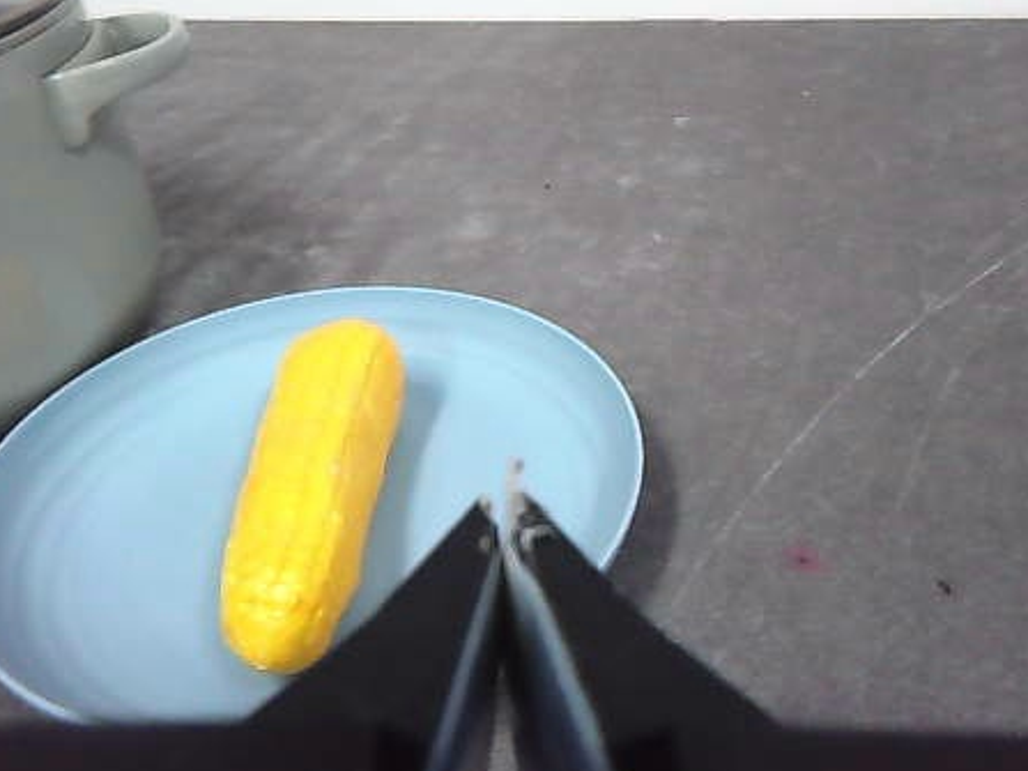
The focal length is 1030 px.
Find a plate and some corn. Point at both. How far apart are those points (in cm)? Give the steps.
Plate: pixel (77, 535), depth ≈ 31.4 cm
Corn: pixel (313, 489), depth ≈ 27.7 cm
Offset across the image ≈ 8.0 cm
Depth offset = 31.4 − 27.7 = 3.7 cm
Total distance = √(offset across the image² + depth offset²) = √(8.0² + 3.7²) = 8.8 cm
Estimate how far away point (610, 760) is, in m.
0.074
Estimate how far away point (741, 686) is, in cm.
25.9
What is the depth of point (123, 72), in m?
0.338
